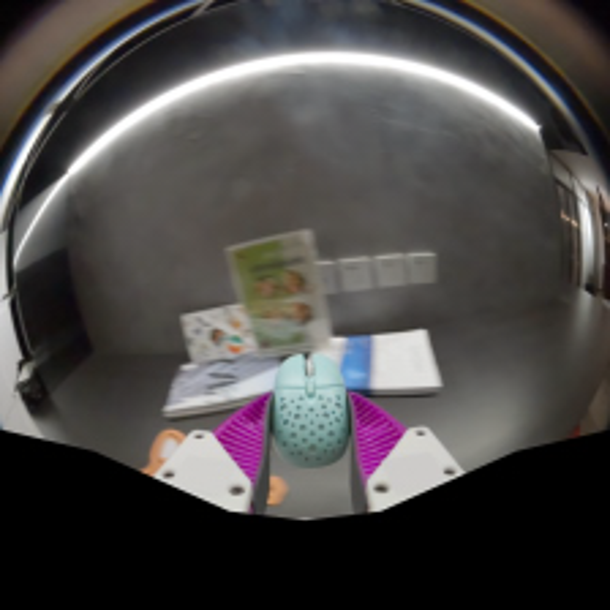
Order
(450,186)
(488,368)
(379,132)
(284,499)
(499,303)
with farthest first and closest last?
1. (499,303)
2. (450,186)
3. (379,132)
4. (488,368)
5. (284,499)

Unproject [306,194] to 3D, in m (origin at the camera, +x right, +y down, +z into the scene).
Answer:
(0.002, -0.291, 0.588)

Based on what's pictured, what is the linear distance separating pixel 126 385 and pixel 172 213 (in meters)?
0.559

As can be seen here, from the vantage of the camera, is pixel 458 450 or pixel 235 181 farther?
pixel 235 181

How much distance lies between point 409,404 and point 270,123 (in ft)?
2.547

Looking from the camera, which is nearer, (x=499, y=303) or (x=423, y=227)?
(x=423, y=227)

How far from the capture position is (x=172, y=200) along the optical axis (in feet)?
1.948

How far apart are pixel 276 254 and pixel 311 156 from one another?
292 millimetres

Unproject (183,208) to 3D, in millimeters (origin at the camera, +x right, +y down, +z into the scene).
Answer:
(-363, -286, 602)

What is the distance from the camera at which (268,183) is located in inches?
22.87

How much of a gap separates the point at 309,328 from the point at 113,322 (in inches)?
31.73

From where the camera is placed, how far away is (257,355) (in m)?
0.655

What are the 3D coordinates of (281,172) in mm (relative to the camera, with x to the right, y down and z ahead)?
(-63, -353, 571)

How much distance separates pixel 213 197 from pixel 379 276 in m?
0.523

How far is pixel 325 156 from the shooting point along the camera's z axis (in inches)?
21.74

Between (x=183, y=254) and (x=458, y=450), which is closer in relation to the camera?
(x=458, y=450)

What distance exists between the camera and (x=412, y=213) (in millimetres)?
590

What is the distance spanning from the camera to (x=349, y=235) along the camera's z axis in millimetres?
618

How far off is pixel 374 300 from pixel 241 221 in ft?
1.440

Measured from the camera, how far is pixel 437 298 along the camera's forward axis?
66.2cm

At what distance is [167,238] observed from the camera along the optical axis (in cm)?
63.0

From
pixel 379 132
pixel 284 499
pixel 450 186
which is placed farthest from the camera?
pixel 450 186

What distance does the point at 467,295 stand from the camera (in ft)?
2.147
